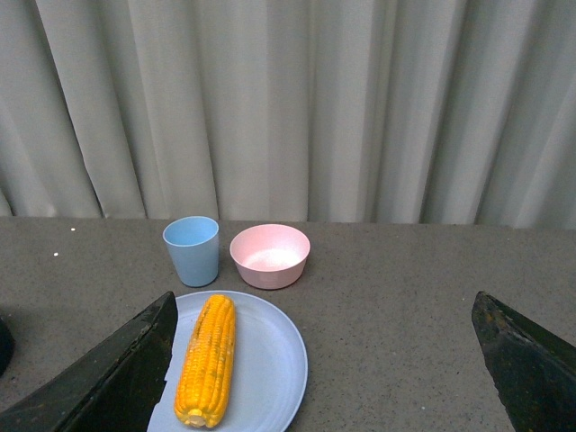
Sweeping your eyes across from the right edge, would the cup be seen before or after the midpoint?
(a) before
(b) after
(b) after

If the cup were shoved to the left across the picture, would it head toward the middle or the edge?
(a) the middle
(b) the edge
(b) the edge

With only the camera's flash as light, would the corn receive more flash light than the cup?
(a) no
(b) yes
(b) yes

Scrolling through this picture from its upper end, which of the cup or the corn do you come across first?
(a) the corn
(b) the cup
(b) the cup

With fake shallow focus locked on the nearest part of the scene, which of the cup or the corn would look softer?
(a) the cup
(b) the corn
(a) the cup

